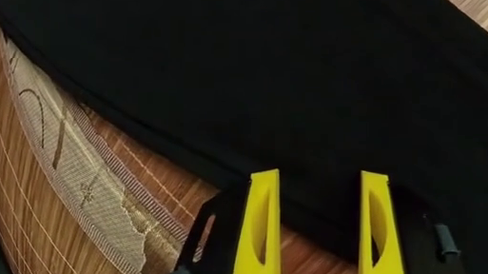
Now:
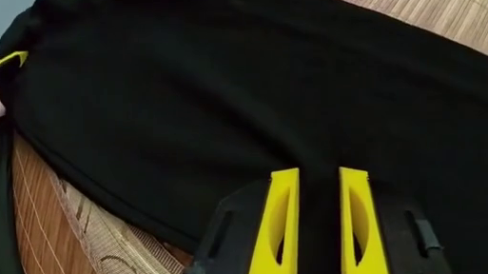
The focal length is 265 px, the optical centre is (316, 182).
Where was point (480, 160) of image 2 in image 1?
[317, 9]
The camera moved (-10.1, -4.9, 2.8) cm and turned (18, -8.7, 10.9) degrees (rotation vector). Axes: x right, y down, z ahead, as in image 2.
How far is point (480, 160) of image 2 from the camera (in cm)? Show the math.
In image 1: (317, 9)
Lens distortion: too large to triangulate
Depth ≈ 16.0 cm
